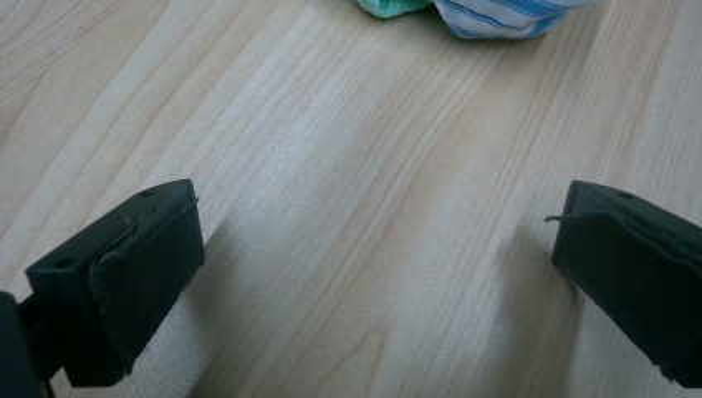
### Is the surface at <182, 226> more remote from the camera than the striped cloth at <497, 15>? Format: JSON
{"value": false}

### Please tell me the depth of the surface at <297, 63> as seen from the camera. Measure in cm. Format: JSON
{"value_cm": 12.1}

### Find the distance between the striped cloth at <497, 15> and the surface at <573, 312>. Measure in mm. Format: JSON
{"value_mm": 88}

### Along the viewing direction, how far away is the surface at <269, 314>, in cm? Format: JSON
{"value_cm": 9.0}

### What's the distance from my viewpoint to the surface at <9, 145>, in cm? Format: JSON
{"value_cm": 10.8}

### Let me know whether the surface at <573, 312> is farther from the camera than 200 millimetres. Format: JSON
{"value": false}

